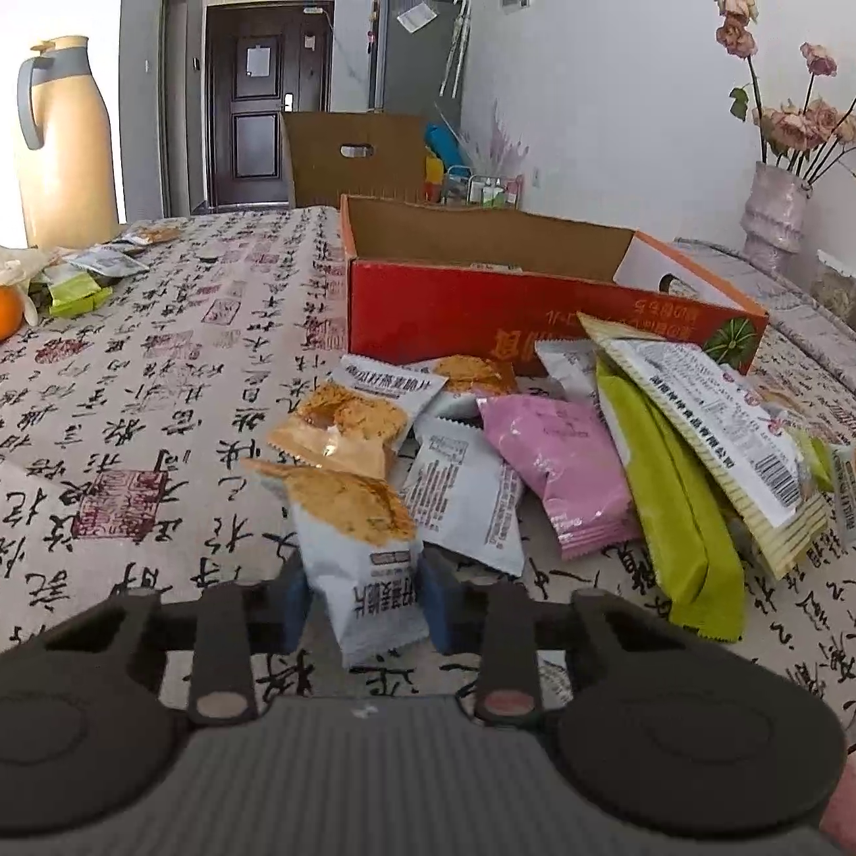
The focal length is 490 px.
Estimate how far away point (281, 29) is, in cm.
330.1
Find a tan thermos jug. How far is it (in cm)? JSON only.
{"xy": [61, 145], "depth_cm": 44.2}
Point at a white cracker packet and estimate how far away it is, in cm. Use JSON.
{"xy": [363, 546], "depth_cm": 12.3}
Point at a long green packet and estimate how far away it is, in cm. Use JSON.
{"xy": [672, 500], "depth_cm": 16.6}
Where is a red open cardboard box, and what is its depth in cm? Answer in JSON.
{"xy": [509, 316], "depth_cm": 27.5}
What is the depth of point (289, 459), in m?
0.230
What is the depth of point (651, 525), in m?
0.168
